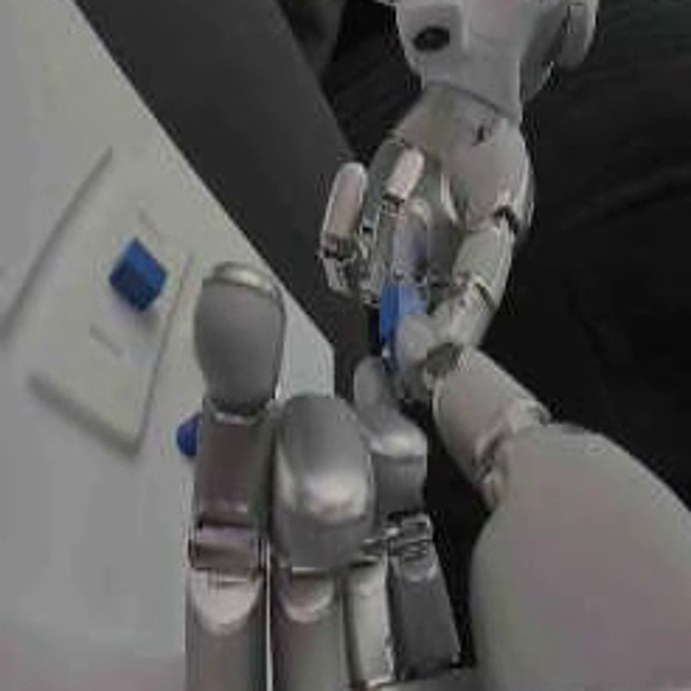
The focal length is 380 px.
Input: Estimate how far from the lens the surface at column 580, row 74 is. Round it.
Output: 1.09 m.
Input: What's the depth of the surface at column 366, row 150 in this frame? Round it.
Output: 1.38 m.
Input: Farther one, the surface at column 372, row 49 or the surface at column 627, row 189?
Output: The surface at column 372, row 49.
Input: Please determine whether the surface at column 150, row 183 is closer to the camera than the surface at column 585, row 346. True or false?
Output: True.
Input: quick q: the surface at column 299, row 383 under 0.1 m from the cam? True or false?
Output: False.
